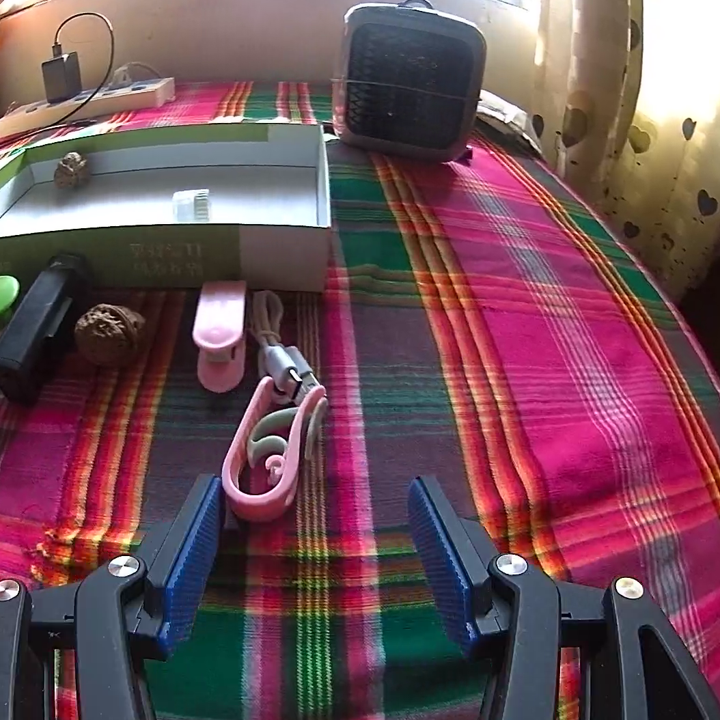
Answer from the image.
<question>width of the pink clip located at [218, 322]? Measure in m. Tell me briefly.</question>
<answer>0.018 m, roughly.</answer>
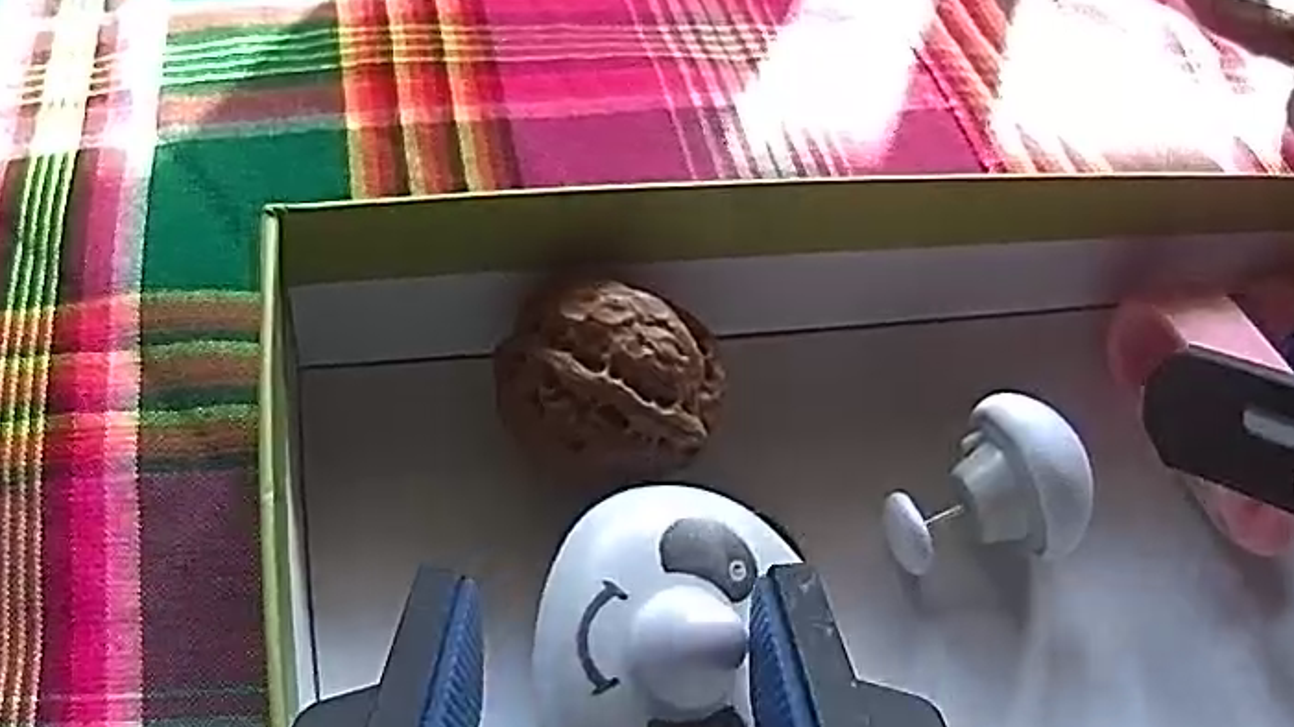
<question>width of the walnut located at [608, 377]? Measure in m. Tell me briefly.</question>
<answer>0.030 m, roughly.</answer>
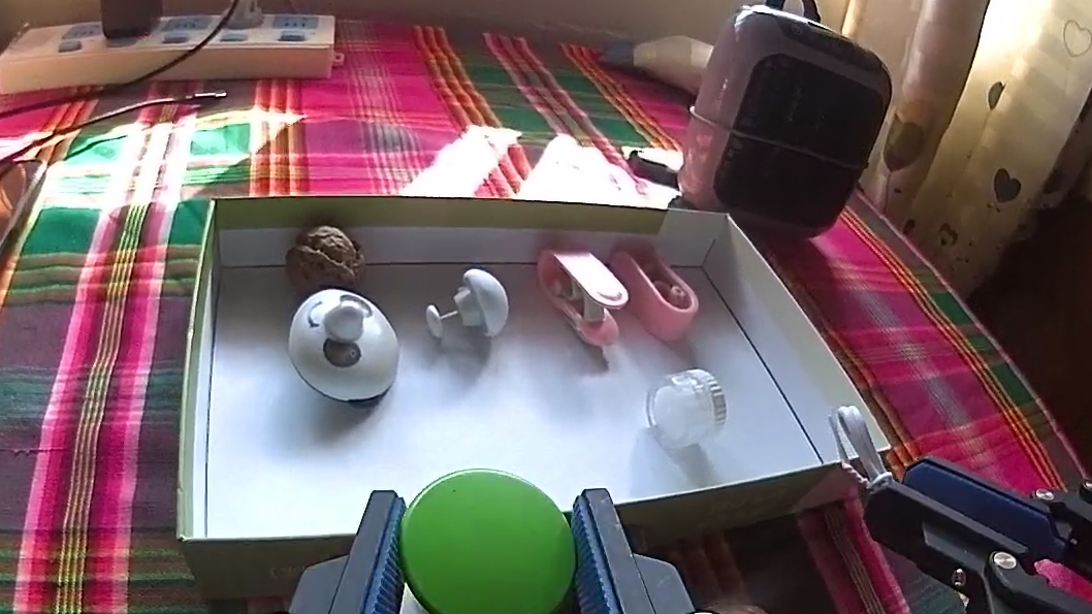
<question>width of the white round gadget located at [342, 341]? Measure in m. Tell me briefly.</question>
<answer>0.039 m, roughly.</answer>
